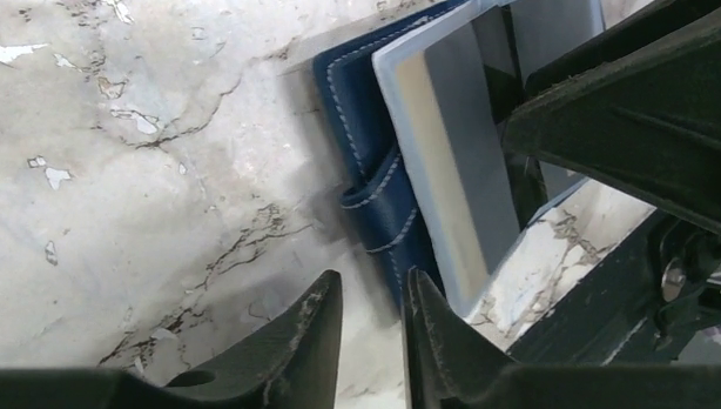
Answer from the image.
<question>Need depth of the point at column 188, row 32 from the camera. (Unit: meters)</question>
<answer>0.134 m, roughly.</answer>
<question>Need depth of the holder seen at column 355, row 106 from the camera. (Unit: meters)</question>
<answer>0.146 m, roughly.</answer>
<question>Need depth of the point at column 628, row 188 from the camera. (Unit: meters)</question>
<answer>0.150 m, roughly.</answer>
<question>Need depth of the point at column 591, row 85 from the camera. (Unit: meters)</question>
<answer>0.144 m, roughly.</answer>
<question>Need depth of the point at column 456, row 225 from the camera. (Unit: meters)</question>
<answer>0.170 m, roughly.</answer>
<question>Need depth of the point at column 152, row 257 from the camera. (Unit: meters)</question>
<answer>0.138 m, roughly.</answer>
